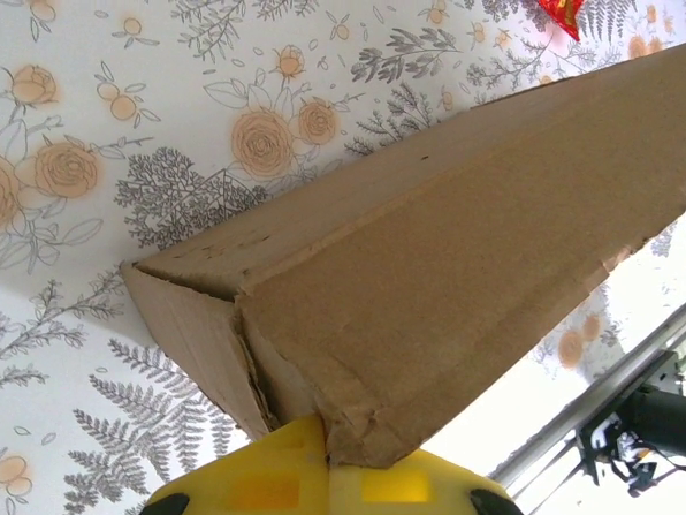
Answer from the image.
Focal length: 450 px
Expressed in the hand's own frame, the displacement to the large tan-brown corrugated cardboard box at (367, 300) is 0 inches right, 1 inch up and 0 inches forward.
